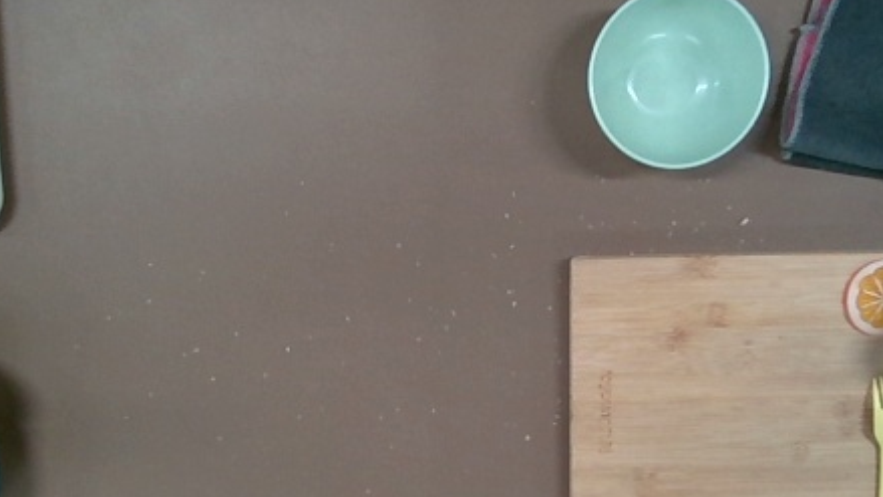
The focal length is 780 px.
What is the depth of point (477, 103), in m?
0.58
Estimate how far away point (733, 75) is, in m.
0.53
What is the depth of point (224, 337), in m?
0.62
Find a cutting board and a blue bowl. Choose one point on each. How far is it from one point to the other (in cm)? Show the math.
Cutting board: pixel (721, 369), depth ≈ 59.5 cm
Blue bowl: pixel (680, 67), depth ≈ 55.1 cm
Difference across the image ≈ 22.2 cm
Depth difference = 59.5 − 55.1 = 4.4 cm
Total distance = √(difference across the image² + depth difference²) = √(22.2² + 4.4²) = 22.6 cm
